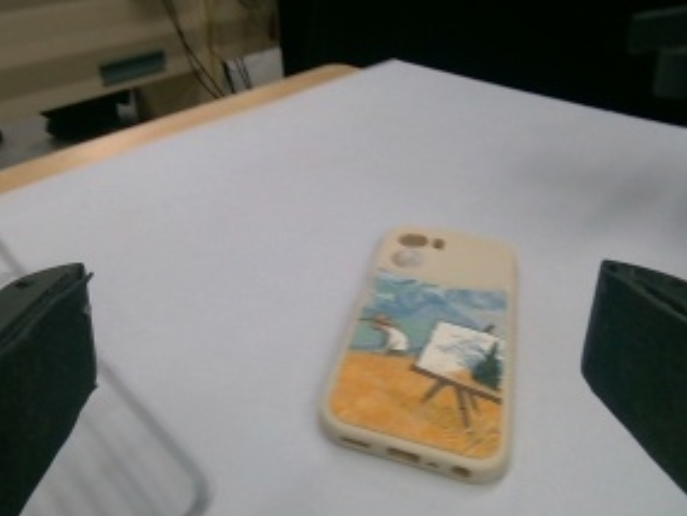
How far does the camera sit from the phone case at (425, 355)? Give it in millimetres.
The phone case at (425, 355) has a depth from the camera of 257 millimetres.
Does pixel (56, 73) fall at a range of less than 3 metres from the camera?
Yep.
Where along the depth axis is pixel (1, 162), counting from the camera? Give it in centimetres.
Looking through the camera, pixel (1, 162) is about 171.6 centimetres away.
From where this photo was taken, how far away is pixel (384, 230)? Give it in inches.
From the viewpoint of this photo, pixel (384, 230) is 14.5 inches away.
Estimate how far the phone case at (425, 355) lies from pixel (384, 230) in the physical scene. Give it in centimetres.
The direct distance between pixel (384, 230) and the phone case at (425, 355) works out to 13.0 centimetres.
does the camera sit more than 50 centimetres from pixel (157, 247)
Nope.
